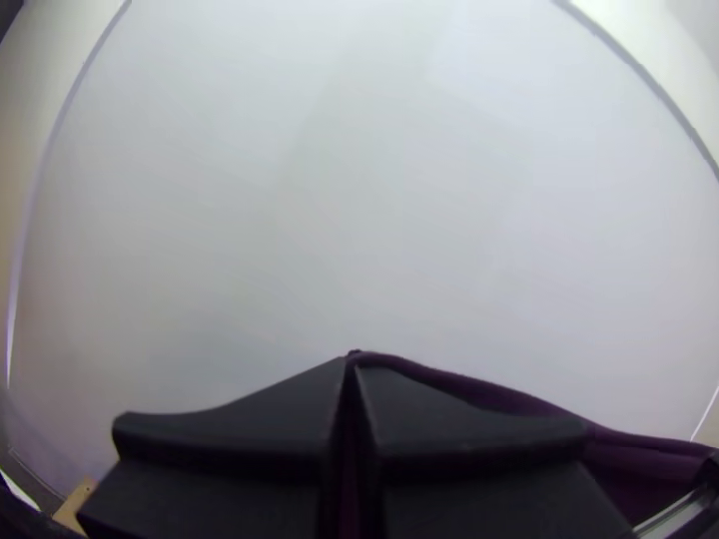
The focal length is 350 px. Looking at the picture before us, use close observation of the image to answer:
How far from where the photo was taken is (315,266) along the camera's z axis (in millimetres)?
483

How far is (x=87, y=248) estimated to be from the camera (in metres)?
0.469

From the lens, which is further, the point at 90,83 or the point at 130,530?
the point at 90,83

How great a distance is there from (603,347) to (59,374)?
3.561ft

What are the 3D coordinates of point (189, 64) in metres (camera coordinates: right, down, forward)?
(-0.277, -0.342, 0.445)

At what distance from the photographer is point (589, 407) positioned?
0.521 m

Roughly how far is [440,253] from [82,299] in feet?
2.057

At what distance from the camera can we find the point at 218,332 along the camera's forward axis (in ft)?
1.608

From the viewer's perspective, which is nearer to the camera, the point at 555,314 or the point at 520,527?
the point at 520,527

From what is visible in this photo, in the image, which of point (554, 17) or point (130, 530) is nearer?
point (130, 530)

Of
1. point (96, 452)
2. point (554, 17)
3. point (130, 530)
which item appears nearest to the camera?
point (130, 530)

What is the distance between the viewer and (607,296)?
494mm

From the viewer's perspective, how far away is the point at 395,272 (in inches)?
19.13

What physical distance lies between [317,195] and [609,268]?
0.507 meters

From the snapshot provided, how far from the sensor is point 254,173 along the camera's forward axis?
0.467 metres

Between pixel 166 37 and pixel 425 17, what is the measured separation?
1.471 feet

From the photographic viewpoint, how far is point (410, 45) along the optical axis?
0.447 metres

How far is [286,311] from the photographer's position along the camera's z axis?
488 mm

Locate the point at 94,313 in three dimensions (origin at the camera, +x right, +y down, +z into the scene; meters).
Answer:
(-0.476, 0.078, 0.483)

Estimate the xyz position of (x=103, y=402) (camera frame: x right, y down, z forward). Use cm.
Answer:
(-50.0, 26.1, 50.0)

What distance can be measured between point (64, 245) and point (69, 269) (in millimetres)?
49

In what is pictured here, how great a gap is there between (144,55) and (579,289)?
0.862 m

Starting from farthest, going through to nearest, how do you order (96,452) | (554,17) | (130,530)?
(96,452) > (554,17) > (130,530)
